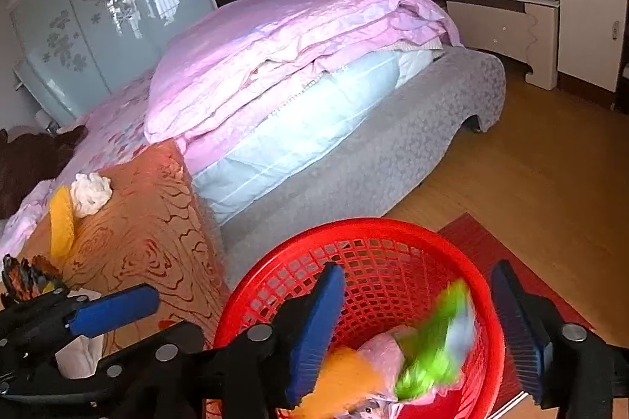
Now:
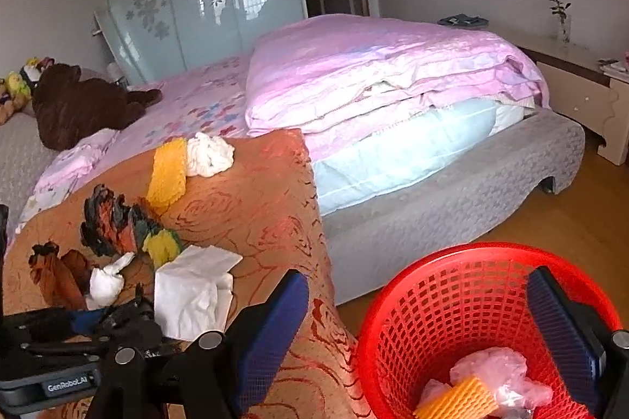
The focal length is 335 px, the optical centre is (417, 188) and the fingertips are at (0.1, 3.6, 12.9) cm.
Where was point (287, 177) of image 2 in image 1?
[150, 195]
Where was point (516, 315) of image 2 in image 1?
[421, 291]
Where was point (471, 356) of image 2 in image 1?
[370, 342]
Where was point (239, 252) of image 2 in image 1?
[105, 287]
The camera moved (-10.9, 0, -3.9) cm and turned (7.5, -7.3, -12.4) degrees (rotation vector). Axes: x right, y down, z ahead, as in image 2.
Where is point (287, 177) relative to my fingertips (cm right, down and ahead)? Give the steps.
In image 1: (150, 195)
Lens distortion: too large to triangulate
Estimated depth ~ 34.9 cm
Right of the camera ~ -14.3 cm
Down from the camera ~ -1.2 cm
Offset = (right, down, depth) - fingertips = (-14.3, -1.2, 34.9) - (0.1, 3.6, 12.9) = (-14.4, -4.8, 22.0) cm
Between the fingers? no
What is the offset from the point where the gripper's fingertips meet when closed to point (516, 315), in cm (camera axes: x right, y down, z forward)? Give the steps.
In image 1: (421, 291)
Lens distortion: too large to triangulate
Estimated depth ~ 32.8 cm
Right of the camera ~ 10.6 cm
Down from the camera ~ 13.6 cm
Offset = (right, down, depth) - fingertips = (10.6, 13.6, 32.8) - (0.1, 3.6, 12.9) = (10.5, 10.0, 19.9) cm
Between the fingers? no
